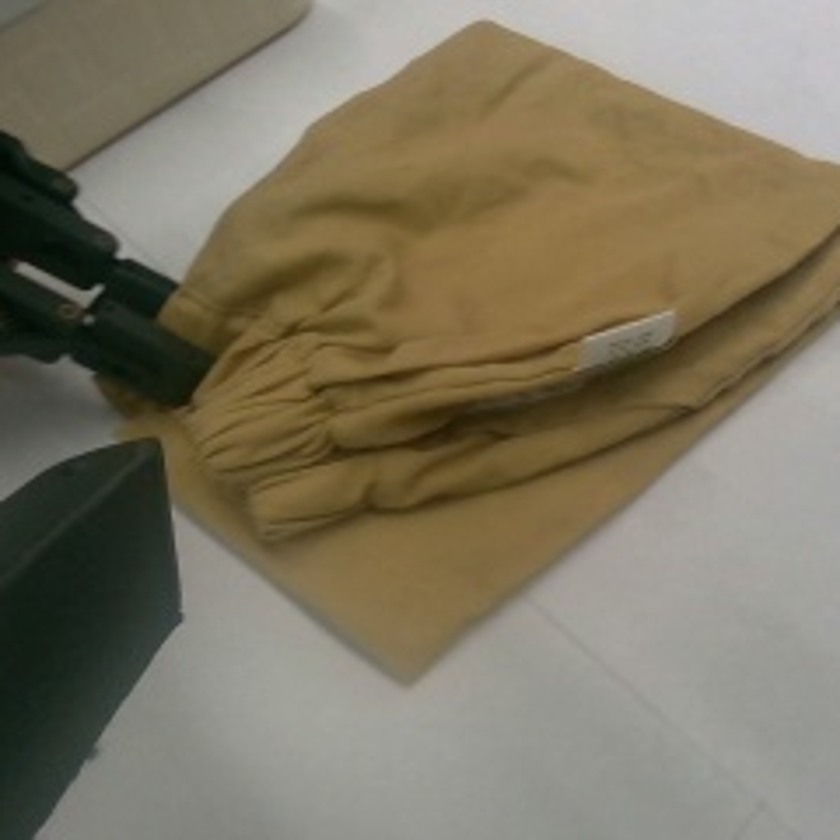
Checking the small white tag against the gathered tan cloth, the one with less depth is the small white tag.
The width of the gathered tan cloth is twenty-two centimetres.
